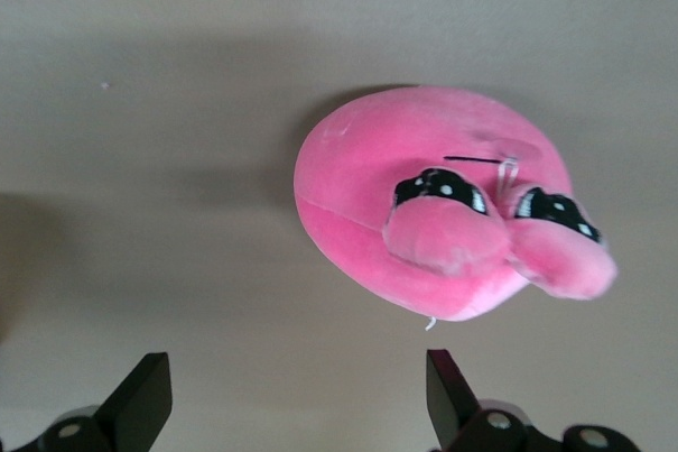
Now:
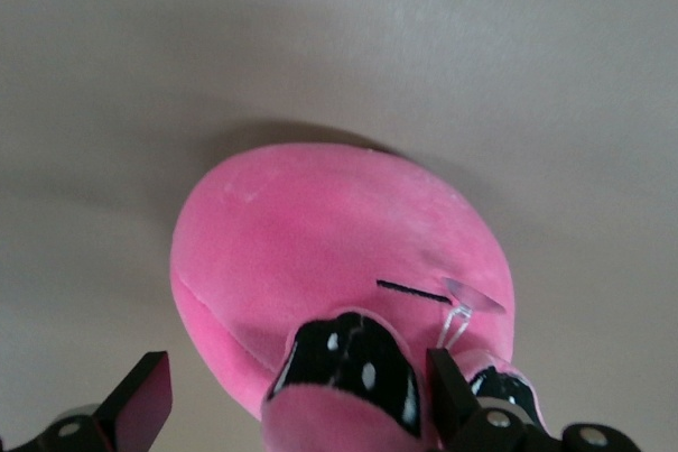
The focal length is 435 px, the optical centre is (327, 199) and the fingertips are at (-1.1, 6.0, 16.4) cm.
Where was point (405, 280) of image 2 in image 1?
[463, 153]
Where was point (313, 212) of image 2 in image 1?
[388, 126]
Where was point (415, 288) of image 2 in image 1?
[472, 157]
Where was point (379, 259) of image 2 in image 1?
[441, 143]
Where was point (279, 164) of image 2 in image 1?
[357, 107]
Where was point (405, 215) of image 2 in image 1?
[455, 116]
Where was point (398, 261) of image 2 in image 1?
[456, 142]
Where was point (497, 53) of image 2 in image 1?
out of view
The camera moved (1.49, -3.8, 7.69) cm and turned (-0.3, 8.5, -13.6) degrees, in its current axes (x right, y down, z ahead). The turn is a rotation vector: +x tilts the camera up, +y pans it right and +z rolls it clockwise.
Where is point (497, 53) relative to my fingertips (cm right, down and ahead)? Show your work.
Match in image 1: out of view, so can't triangulate
Depth by eye ≈ 24.5 cm
Right of the camera = (x - centre x) * depth / focal length = (497 - 327) * 24.5 / 435 = 9.6 cm
Down from the camera = (y - centre y) * depth / focal length = (53 - 199) * 24.5 / 435 = -8.2 cm
From the fingertips = (right, down, depth) - fingertips = (9.6, -8.2, 24.5) - (-1.1, 6.0, 16.4) = (10.7, -14.2, 8.1) cm
If I closed now, would that point be between the fingertips? no
